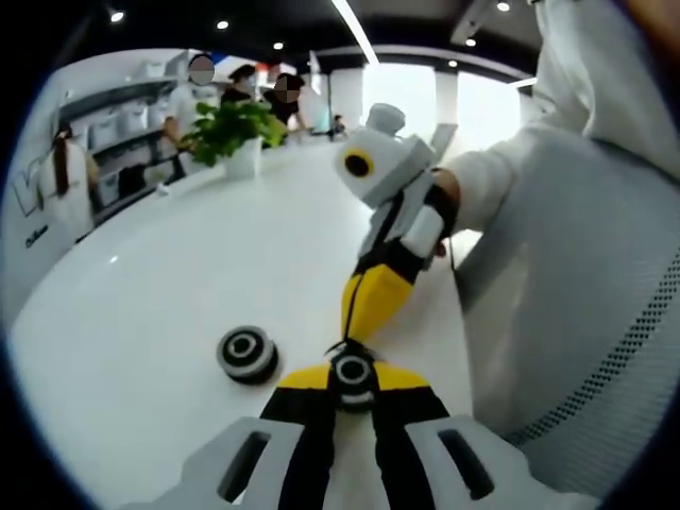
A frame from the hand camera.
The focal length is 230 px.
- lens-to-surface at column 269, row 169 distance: 30 inches
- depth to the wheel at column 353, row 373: 5 inches
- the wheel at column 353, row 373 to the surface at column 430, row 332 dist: 3 inches
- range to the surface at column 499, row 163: 8 inches
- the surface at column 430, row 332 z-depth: 7 inches
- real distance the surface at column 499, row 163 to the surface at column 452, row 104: 206 inches
